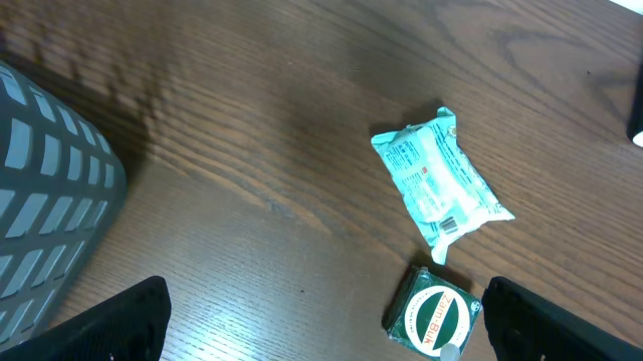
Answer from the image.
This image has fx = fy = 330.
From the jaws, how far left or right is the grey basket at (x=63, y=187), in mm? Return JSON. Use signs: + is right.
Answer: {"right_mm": -145}
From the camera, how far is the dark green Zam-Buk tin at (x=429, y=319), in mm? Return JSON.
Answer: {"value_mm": 267}
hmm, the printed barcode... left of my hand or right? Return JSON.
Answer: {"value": "right"}
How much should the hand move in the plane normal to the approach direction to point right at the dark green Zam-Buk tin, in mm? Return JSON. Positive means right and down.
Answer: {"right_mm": 87, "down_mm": 148}
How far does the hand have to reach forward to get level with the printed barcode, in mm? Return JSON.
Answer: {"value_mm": 157}
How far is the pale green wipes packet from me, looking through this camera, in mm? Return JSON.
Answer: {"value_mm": 272}
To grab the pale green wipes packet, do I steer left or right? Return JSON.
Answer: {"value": "right"}
